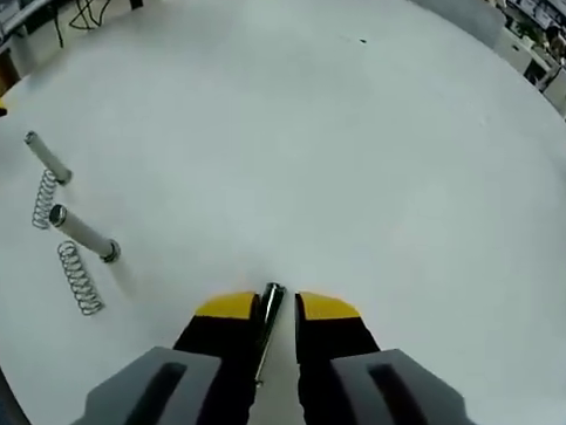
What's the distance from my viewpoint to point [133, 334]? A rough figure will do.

0.11 m.

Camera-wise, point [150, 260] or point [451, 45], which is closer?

Point [150, 260].

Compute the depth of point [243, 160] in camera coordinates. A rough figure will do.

0.17 m.

